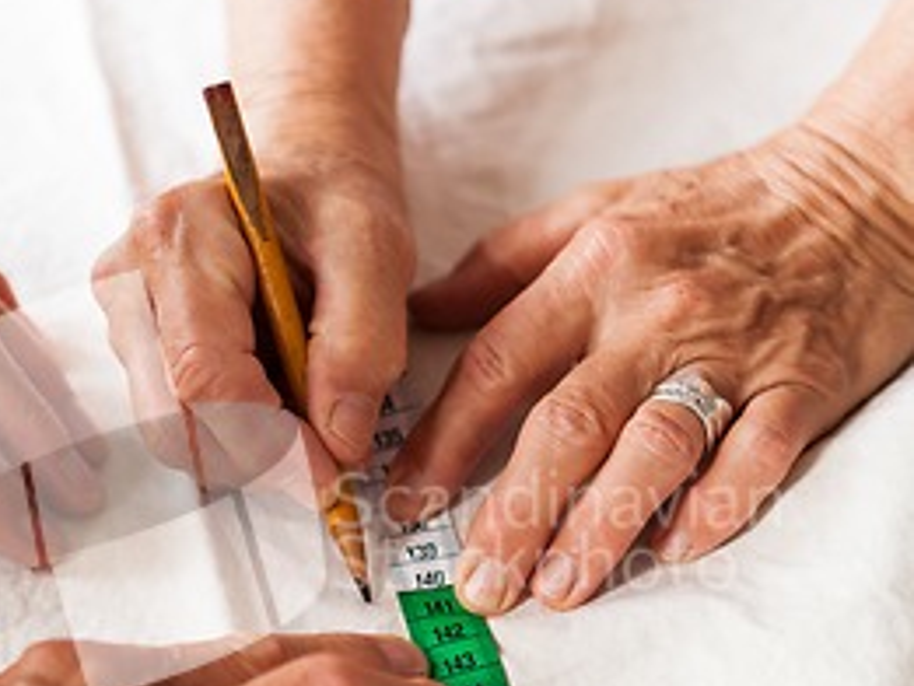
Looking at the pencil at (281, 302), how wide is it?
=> 0.8 centimeters.
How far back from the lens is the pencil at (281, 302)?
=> 74.9 centimeters.
